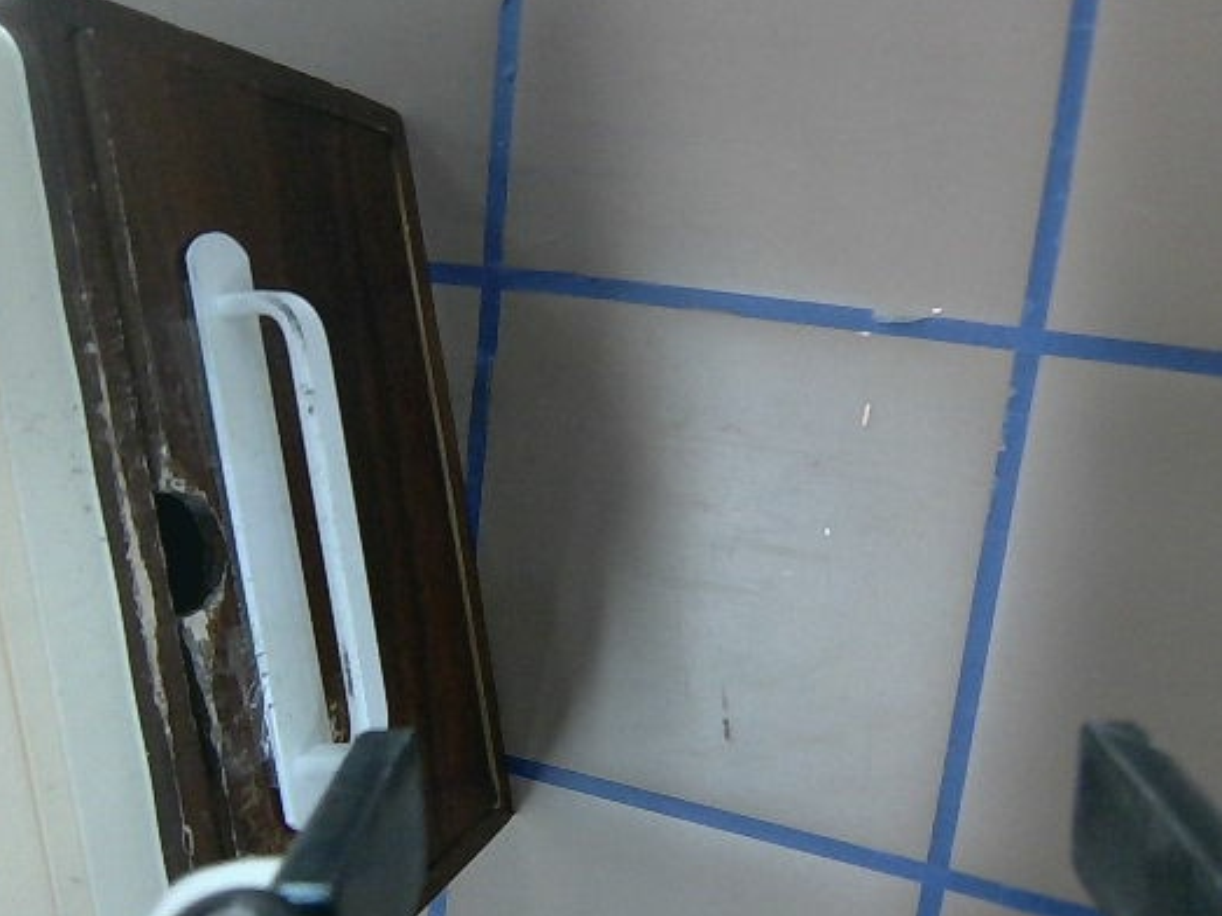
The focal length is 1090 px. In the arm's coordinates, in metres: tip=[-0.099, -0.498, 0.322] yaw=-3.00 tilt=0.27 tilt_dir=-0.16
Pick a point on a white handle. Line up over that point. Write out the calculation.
White handle: at (230, 304)
Where the gripper would land: (903, 484)
Gap right in the image ≈ -0.204 m
Gap up in the image ≈ 0.074 m
Image right, in the arm's axes = (cos(yaw), sin(yaw)) = (cos(-3.00), sin(-3.00)) = (-0.990, -0.141)
Image up, in the arm's axes = (-sin(yaw), cos(yaw)) = (0.141, -0.990)
Move = gap right × image right + gap up × image up = -0.204 × (-0.990, -0.141) + 0.074 × (0.141, -0.990) = (0.212, -0.044) m
Target = tip + move = (-0.099, -0.498) + (0.212, -0.044) = (0.113, -0.542) m
Distance to move = √(0.212² + (-0.044)²) = 0.217 m
Lined up before moving (within 0.02 m)? 0.217 ≥ 0.02, so no
